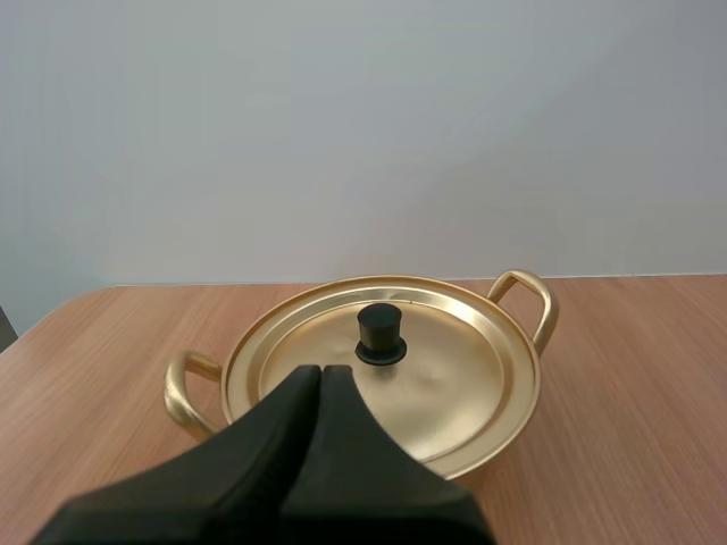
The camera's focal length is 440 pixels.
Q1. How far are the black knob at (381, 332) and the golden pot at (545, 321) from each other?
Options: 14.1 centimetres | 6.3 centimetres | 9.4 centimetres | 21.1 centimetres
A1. 9.4 centimetres

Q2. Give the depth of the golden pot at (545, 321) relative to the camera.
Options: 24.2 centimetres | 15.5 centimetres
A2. 24.2 centimetres

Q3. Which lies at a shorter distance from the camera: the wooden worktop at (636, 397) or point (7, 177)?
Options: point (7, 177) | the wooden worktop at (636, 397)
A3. the wooden worktop at (636, 397)

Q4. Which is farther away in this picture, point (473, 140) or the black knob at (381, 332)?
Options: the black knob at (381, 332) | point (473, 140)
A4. point (473, 140)

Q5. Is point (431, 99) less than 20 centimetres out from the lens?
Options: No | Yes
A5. No

